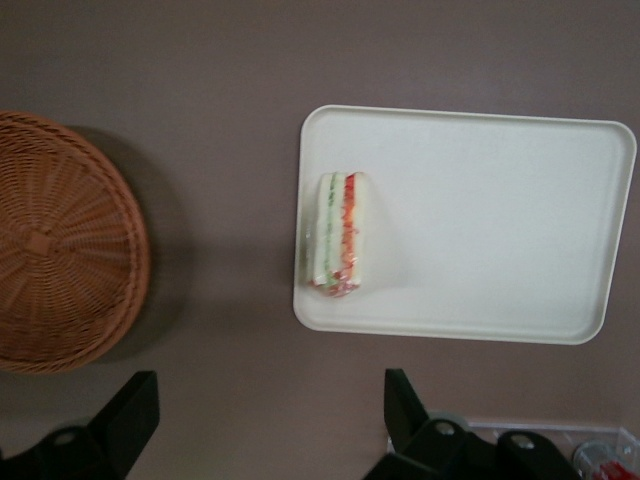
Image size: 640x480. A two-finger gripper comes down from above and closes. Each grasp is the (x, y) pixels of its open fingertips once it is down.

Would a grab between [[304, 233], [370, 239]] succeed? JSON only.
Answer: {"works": true}

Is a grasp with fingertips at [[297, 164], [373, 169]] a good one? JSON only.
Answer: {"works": false, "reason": "slips"}

